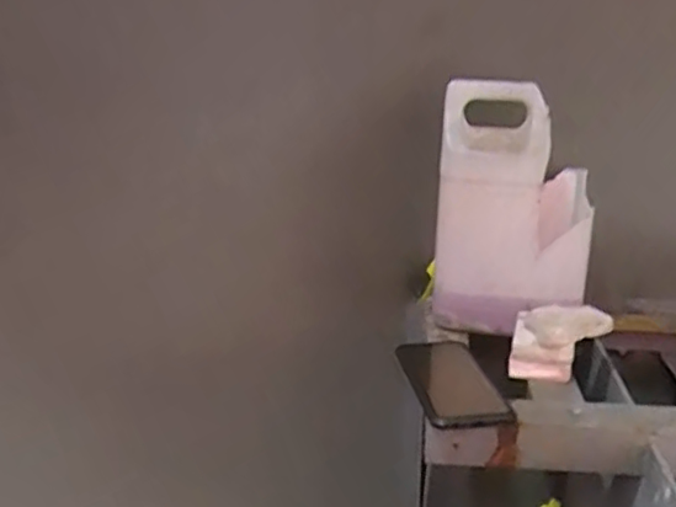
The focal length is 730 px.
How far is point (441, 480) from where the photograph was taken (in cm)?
106.7

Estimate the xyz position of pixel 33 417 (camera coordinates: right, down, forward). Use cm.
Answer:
(-52.8, 28.6, 129.4)

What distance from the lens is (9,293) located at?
1.11 m

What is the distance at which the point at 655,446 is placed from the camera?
0.67 metres

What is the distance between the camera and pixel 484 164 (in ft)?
2.65

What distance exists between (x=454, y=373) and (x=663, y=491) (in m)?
0.28

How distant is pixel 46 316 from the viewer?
116.5 centimetres

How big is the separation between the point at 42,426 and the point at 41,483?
115mm

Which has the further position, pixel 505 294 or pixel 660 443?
pixel 505 294

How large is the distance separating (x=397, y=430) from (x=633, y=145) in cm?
58.7

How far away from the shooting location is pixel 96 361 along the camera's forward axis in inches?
48.42

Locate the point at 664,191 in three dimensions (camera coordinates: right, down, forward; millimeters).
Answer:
(410, -78, 912)

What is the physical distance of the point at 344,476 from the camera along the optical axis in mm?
1263

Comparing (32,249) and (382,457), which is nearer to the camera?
(32,249)

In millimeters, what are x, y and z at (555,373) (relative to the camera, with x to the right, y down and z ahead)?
(229, 126, 764)

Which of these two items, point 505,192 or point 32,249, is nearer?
point 505,192

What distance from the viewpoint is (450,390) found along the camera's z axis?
0.86m

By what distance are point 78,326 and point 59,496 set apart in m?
0.38

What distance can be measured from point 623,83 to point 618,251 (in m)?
0.21

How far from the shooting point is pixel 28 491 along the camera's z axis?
1.34 meters

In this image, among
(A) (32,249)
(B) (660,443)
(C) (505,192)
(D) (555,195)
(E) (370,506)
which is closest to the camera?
(B) (660,443)

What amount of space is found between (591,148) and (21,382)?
0.97 m

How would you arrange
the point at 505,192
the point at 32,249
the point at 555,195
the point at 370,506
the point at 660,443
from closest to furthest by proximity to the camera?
the point at 660,443 < the point at 505,192 < the point at 555,195 < the point at 32,249 < the point at 370,506
